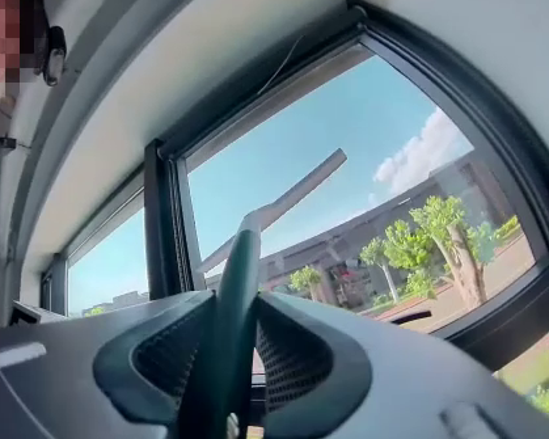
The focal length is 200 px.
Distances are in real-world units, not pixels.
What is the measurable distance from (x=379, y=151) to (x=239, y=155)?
43.6cm

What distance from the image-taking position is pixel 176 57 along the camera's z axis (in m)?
0.422

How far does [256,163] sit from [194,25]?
1.476 ft

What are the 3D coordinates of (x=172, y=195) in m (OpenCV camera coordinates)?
(-0.320, -0.071, 0.569)

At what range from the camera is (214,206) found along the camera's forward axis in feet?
2.155

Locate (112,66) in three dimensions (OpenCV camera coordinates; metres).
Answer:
(-0.572, -0.555, 0.449)

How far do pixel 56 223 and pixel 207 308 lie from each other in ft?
4.885

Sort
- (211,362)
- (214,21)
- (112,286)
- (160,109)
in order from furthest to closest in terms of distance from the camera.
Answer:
(112,286), (160,109), (214,21), (211,362)

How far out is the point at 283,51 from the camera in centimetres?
49.3

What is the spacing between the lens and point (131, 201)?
0.821 m

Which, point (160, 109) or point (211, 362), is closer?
point (211, 362)

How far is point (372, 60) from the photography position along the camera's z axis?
1.681ft

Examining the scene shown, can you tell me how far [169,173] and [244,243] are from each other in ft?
1.949

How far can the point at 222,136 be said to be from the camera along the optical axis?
2.149ft

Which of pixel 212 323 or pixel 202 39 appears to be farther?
pixel 202 39

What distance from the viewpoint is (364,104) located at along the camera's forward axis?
522mm

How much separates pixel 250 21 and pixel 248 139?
1.223ft

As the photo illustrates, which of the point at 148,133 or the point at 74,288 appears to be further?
the point at 74,288

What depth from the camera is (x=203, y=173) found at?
700mm

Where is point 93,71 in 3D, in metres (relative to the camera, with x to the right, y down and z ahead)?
(-0.645, -0.540, 0.427)

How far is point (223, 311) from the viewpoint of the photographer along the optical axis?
96 millimetres

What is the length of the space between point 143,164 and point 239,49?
0.613 meters

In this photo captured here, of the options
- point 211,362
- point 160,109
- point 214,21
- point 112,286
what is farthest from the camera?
point 112,286
